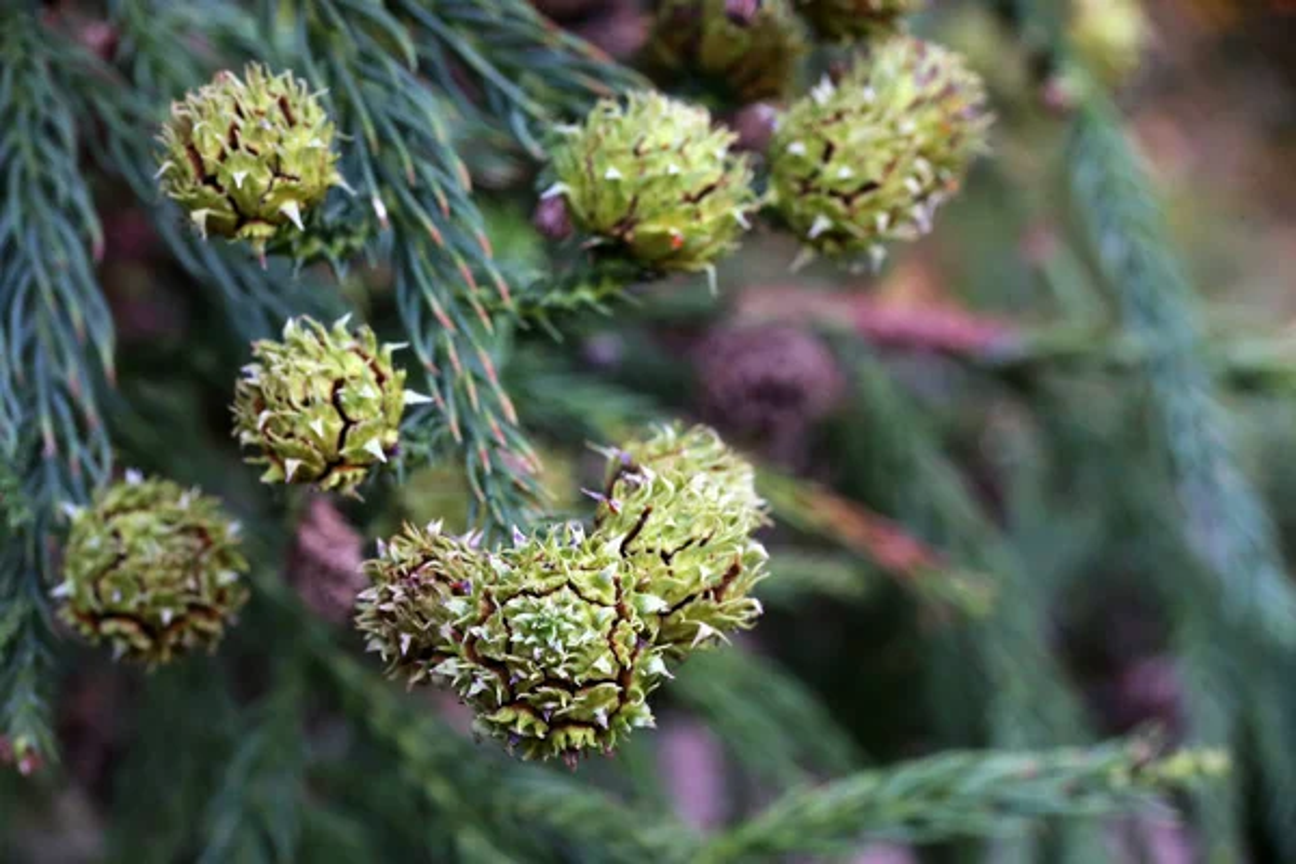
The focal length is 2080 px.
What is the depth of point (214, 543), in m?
0.185
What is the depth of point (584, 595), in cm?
15.9
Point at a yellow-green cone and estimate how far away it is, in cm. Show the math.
Pixel: (685, 534)
Opposite edges: (662, 430), (713, 642)
Apparent size = √((713 − 662)² + (642 − 430)²) = 218 px
Actual size ≈ 1.7 cm
Distance from the camera = focal length × actual size ÷ apparent size = 2080 × 1.7 ÷ 218 = 16.2 cm
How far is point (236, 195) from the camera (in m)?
0.172
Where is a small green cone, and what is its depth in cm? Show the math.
Pixel: (878, 150)
Opposite edges: (791, 227), (966, 68)
Apparent size = √((966 − 791)² + (227 − 68)²) = 236 px
Actual size ≈ 2.2 cm
Distance from the camera = focal length × actual size ÷ apparent size = 2080 × 2.2 ÷ 236 = 19.4 cm
